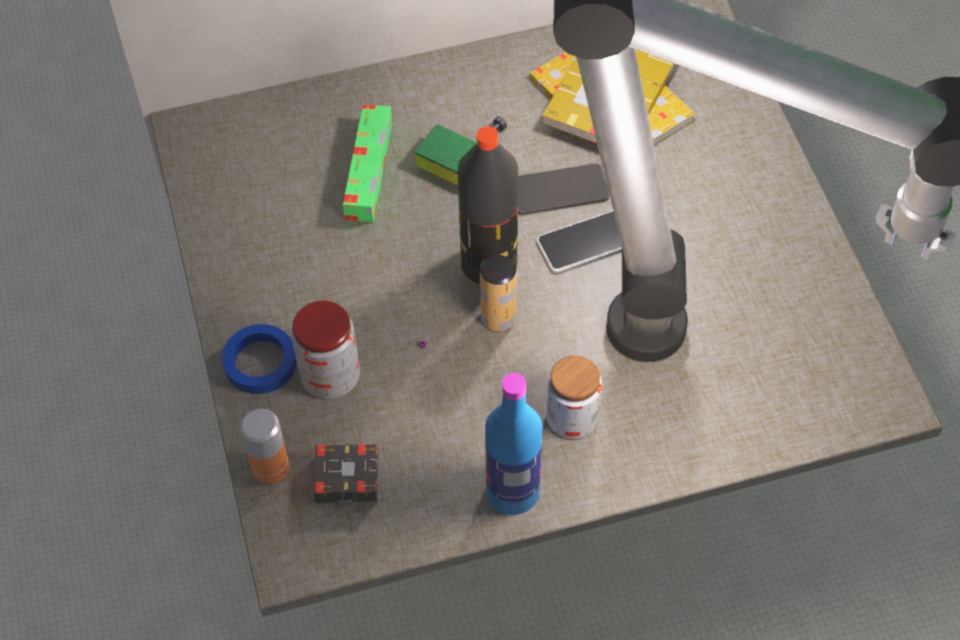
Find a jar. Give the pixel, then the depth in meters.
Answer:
(573, 397), 2.210 meters

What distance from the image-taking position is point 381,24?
8.635 feet

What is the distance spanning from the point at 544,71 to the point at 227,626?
116.5 cm

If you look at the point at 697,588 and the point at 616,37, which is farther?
the point at 697,588

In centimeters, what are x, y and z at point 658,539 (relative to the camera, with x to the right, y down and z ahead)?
(33.7, 41.5, 301.7)

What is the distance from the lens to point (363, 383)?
236.4 centimetres

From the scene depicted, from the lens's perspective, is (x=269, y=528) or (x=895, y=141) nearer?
(x=895, y=141)

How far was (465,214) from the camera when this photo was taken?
91.59 inches

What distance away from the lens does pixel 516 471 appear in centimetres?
213.4

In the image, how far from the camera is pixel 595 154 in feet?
8.50

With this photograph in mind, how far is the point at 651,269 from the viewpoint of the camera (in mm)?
2213

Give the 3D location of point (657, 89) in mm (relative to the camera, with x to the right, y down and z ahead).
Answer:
(290, -377, 2608)

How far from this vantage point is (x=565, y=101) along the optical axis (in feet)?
8.52

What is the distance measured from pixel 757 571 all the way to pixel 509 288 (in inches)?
37.93

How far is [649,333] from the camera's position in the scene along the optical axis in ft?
7.72

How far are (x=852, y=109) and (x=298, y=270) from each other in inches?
37.17

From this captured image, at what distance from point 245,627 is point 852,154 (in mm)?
1661
